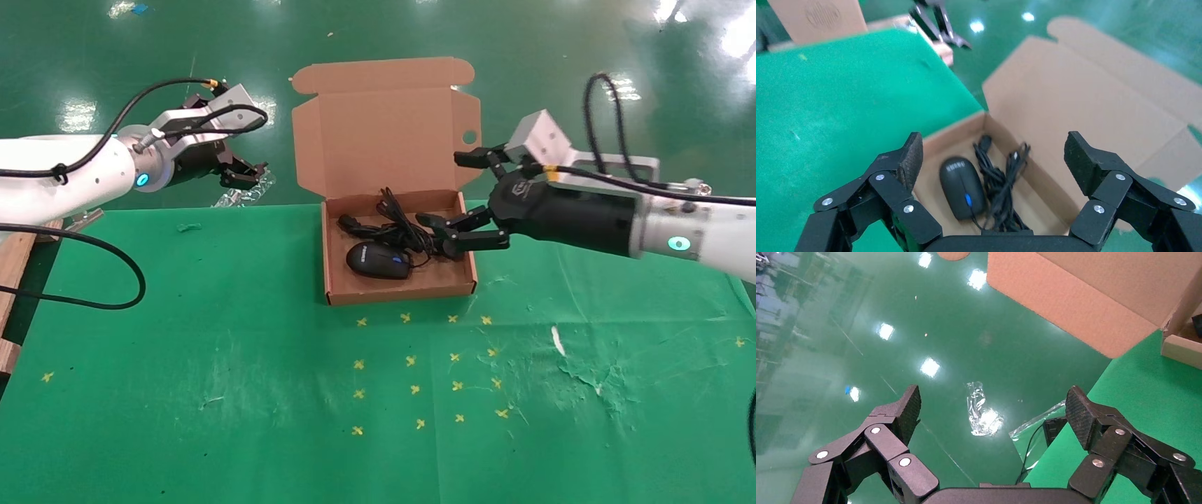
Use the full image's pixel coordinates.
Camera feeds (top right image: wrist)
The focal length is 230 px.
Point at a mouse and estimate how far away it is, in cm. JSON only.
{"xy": [961, 186], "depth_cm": 34.8}
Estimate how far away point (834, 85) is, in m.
0.490
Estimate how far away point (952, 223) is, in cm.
34.6
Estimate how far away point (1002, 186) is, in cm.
36.3
